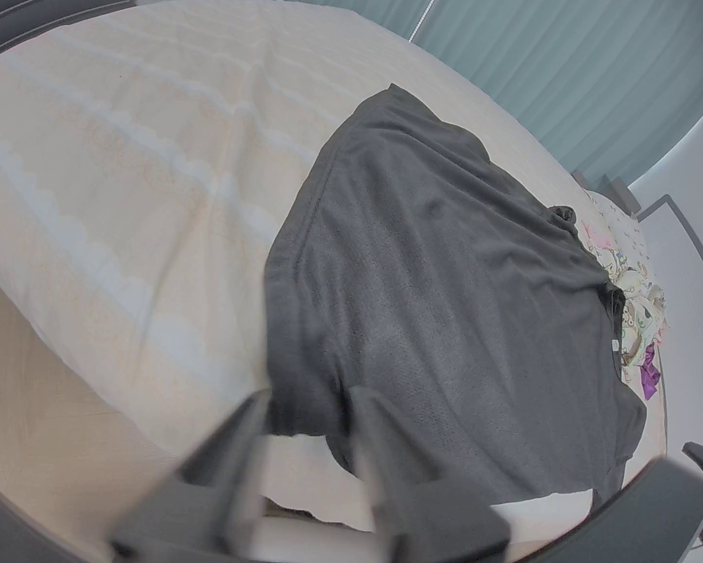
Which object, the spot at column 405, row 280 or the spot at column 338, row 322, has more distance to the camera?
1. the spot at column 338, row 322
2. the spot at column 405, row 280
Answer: 2. the spot at column 405, row 280
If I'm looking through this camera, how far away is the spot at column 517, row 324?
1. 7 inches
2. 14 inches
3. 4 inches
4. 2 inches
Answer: 1. 7 inches
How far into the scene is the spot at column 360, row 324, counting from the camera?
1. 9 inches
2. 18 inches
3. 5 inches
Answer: 3. 5 inches
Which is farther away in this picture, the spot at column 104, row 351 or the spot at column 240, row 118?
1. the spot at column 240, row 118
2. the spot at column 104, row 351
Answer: 1. the spot at column 240, row 118
